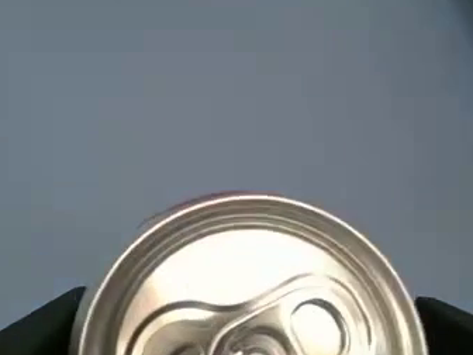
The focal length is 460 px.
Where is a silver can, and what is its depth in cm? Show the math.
Pixel: (249, 352)
Edges: (73, 343), (424, 343)
Size in the image = 424 - 73 = 351 px
True size ≈ 5.5 cm
Depth = focal length * true size / size in the image = 460 * 5.5 / 351 = 7.2 cm
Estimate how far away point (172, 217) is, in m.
0.073
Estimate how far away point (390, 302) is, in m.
0.073
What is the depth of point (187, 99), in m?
0.209
